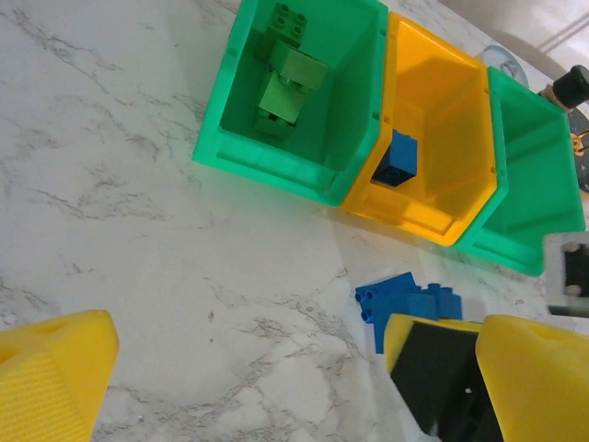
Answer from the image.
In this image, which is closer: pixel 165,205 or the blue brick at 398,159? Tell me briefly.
That's pixel 165,205.
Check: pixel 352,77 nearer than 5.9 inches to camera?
no
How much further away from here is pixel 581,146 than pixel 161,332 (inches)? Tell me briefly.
The gap is 10.3 inches.
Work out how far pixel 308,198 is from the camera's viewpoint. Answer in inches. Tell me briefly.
11.3 inches or so.
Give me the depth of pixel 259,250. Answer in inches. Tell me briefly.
Close to 11.2 inches.
